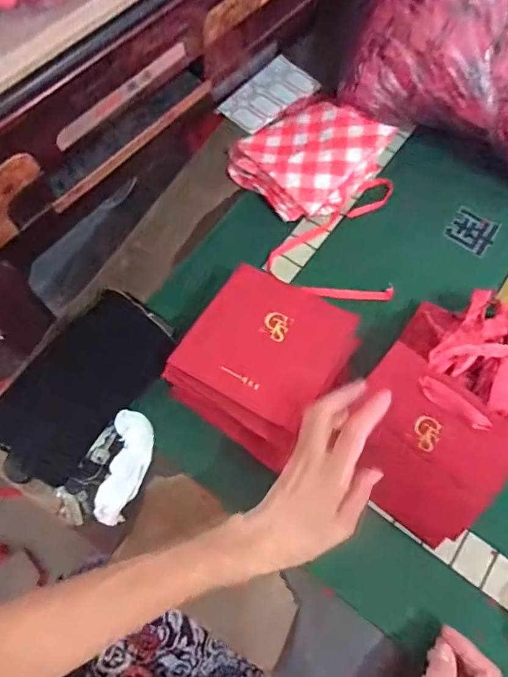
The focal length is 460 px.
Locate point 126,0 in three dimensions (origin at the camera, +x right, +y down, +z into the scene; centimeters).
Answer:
(-9.8, -25.9, 35.5)

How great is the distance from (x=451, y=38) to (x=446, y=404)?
1.296ft

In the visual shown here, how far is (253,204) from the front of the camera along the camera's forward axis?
58.1cm

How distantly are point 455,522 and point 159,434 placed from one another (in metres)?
0.29

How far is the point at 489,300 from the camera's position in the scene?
484mm

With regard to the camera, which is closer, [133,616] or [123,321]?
[133,616]

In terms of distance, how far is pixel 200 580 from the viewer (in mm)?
354

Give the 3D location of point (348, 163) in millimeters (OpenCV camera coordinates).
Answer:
(111, -206, 546)

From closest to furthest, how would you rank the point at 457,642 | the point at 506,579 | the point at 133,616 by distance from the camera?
1. the point at 133,616
2. the point at 457,642
3. the point at 506,579

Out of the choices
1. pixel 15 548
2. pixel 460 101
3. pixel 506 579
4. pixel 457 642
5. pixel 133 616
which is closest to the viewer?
pixel 133 616

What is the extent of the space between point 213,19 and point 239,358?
30.9cm

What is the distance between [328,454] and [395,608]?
0.19 m

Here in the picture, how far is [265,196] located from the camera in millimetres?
580

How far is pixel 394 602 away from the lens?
0.43m

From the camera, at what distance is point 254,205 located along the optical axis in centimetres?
58.1

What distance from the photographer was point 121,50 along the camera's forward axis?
1.246 feet

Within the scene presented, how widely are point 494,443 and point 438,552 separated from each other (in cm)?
12.5

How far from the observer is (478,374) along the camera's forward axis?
0.43 meters

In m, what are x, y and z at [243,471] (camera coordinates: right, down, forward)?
(-0.010, 0.133, 0.462)

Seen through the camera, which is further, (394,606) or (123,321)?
(123,321)

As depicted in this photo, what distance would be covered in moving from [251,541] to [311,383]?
0.15 metres

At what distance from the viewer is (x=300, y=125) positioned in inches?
23.07
